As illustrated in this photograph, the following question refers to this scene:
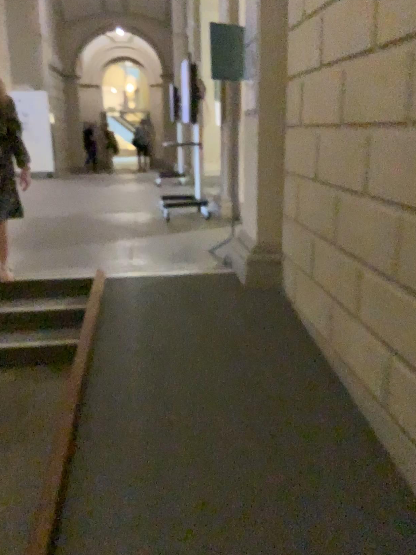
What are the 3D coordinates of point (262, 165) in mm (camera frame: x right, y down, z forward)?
(376, -770, 3725)

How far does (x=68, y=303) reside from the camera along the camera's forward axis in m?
3.76

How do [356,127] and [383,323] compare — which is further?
[356,127]

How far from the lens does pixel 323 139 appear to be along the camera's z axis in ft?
9.07

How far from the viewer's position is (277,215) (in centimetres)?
379

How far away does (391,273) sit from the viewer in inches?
80.3

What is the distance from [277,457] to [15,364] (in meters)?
2.08

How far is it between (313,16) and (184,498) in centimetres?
241

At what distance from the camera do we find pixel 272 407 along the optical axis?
246 cm

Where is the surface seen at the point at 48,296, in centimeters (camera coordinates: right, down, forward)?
(-118, 14, 400)

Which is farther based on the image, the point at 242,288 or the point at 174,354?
the point at 242,288

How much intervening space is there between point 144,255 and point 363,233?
257 centimetres

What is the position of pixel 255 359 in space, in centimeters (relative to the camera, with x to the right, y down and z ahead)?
(25, 43, 288)

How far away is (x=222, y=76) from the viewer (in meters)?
4.14

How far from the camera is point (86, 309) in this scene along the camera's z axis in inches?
134

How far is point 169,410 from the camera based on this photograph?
96.0 inches

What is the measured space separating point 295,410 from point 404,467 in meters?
0.55

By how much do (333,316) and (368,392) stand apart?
518 millimetres

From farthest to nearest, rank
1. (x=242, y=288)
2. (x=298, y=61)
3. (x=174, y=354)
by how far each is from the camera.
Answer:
(x=242, y=288)
(x=298, y=61)
(x=174, y=354)

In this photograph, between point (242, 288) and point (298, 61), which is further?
point (242, 288)

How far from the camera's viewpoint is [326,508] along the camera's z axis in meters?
1.89

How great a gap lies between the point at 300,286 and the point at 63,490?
6.11ft

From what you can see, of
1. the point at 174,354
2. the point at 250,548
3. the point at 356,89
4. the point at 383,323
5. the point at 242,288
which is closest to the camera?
the point at 250,548
